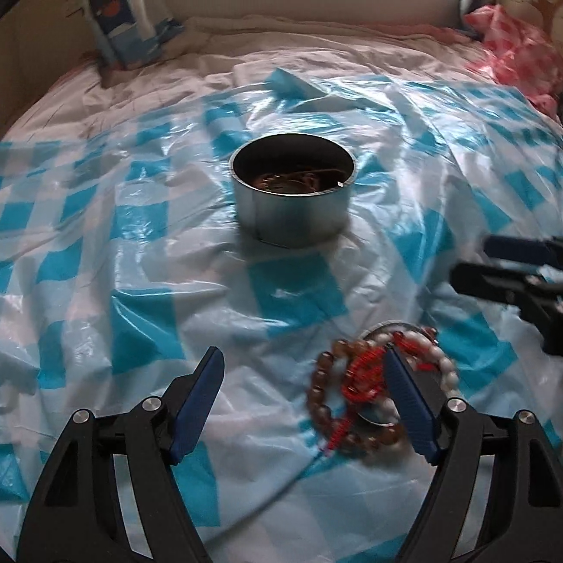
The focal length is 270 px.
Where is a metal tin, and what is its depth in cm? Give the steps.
Position in the image: (283, 219)
Opposite edges: (234, 190), (351, 190)
Apparent span = 351 − 234 = 117 px
Physical span ≈ 8.3 cm
Depth = focal length × physical span ÷ apparent span = 270 × 8.3 ÷ 117 = 19.2 cm
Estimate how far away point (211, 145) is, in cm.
28.8
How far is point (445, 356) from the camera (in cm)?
14.1
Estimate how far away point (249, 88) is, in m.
0.373
